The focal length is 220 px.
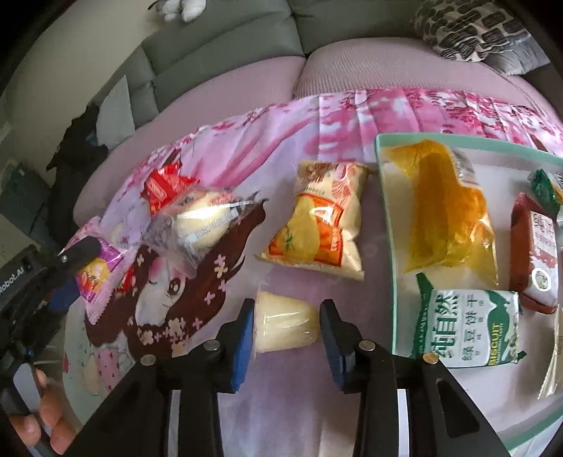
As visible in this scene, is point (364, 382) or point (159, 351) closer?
point (364, 382)

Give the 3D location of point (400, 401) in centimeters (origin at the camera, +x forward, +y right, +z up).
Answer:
(8.6, 6.5, -8.7)

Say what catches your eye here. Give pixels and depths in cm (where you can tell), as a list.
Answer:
- pale yellow jelly cup (285, 324): 10.9 cm
- orange-and-white snack bag (316, 221): 11.8 cm
- yellow bag (447, 210): 8.9 cm
- brown pack (538, 256)
- green biscuit pack (468, 327)
- green-rimmed tray (383, 196)

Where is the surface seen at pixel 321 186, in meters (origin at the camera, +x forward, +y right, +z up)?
(0.130, 0.022, 0.039)

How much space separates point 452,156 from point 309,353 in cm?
15.0

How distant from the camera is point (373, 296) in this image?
12.4 centimetres

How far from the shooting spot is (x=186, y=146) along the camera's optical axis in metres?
0.321

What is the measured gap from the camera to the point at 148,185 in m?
0.203

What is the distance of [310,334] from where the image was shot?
113 mm

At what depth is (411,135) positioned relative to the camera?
0.135m

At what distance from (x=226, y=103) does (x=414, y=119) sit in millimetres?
420

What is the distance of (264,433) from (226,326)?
0.288ft

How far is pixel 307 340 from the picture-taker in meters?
0.112

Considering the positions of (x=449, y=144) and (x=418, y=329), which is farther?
(x=449, y=144)

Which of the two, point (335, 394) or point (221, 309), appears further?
point (221, 309)

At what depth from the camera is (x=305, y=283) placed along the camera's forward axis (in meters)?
0.144

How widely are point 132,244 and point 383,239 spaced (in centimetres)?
29.1

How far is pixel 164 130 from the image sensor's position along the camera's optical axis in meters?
0.500
